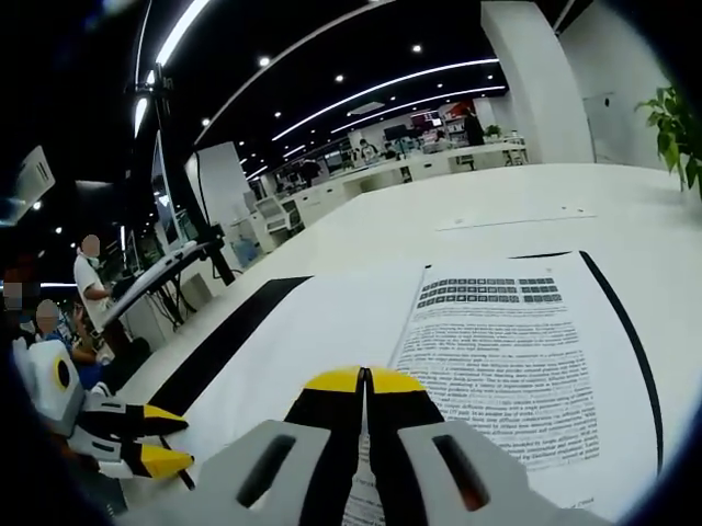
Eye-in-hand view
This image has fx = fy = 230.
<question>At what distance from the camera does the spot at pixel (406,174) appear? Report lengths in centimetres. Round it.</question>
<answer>About 542 cm from the camera.</answer>
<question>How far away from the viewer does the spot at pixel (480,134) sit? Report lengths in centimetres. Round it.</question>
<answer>330 cm from the camera.</answer>
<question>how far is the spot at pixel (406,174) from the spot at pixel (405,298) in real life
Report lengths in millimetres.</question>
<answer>Looks like 5848 mm.</answer>
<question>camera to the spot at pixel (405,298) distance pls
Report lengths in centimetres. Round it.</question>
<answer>Close to 21 cm.</answer>
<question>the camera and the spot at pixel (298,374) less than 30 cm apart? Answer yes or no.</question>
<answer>Yes.</answer>
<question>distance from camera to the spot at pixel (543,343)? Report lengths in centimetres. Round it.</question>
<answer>It's about 11 cm away.</answer>
